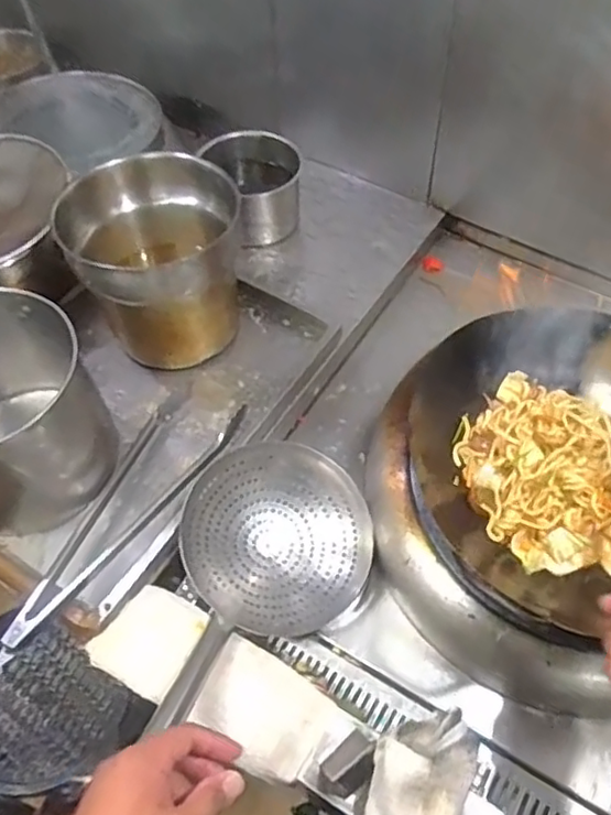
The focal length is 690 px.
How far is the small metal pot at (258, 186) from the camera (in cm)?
118.9
